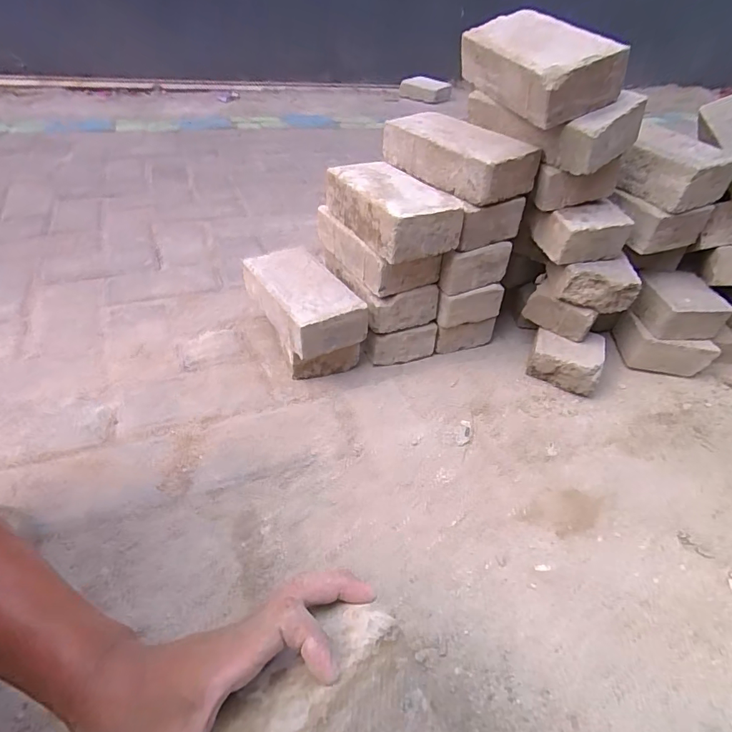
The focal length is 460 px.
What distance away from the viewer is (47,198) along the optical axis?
1076 mm

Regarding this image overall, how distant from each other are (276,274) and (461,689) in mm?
547

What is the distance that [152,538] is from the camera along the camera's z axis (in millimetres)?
505

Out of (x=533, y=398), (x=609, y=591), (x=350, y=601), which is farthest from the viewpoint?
(x=533, y=398)

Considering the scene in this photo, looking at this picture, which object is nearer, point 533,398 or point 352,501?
point 352,501

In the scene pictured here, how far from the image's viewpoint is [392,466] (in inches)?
23.17

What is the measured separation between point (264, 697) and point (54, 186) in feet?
4.260

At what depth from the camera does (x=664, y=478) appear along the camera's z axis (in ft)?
1.967

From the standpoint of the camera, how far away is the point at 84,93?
1.750m

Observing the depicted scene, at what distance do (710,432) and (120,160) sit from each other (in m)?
1.538

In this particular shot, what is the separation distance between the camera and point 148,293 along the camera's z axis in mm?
812

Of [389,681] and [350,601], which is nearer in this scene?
[389,681]

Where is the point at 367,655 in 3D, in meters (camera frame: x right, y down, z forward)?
(0.001, 0.155, 0.247)

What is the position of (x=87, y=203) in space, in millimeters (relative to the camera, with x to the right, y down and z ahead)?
(-660, -385, 1096)

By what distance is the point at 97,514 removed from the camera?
0.509 m

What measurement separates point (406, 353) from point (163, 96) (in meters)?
1.842

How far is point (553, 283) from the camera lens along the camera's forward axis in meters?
0.684

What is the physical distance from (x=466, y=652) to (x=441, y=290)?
17.72 inches

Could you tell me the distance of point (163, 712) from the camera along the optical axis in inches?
8.79

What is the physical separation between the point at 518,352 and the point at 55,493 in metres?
0.683

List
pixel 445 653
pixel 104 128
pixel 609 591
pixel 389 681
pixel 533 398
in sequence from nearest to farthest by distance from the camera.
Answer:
pixel 389 681, pixel 445 653, pixel 609 591, pixel 533 398, pixel 104 128

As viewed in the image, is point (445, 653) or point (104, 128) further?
point (104, 128)

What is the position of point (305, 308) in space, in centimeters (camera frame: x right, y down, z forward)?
(-8.2, -7.8, 62.1)
